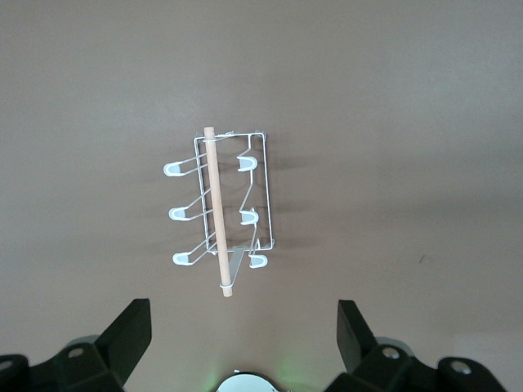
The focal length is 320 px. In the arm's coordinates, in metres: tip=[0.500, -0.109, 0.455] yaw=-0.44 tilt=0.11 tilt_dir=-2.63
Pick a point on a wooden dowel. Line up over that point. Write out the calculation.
Wooden dowel: at (209, 143)
Going straight down, the gripper lands at: (273, 190)
Error right in the picture ≈ -0.079 m
Error up in the picture ≈ 0.091 m
Picture right, in the arm's axes = (cos(yaw), sin(yaw)) = (cos(-0.44), sin(-0.44)) = (0.905, -0.426)
Picture up, in the arm's axes = (-sin(yaw), cos(yaw)) = (0.426, 0.905)
Move = error right × picture right + error up × picture up = -0.079 × (0.905, -0.426) + 0.091 × (0.426, 0.905) = (-0.033, 0.116) m
Target = tip + move = (0.500, -0.109) + (-0.033, 0.116) = (0.467, 0.007) m
Distance to move = √((-0.033)² + 0.116²) = 0.121 m
Lined up before moving (within 0.02 m)? 0.121 ≥ 0.02, so no
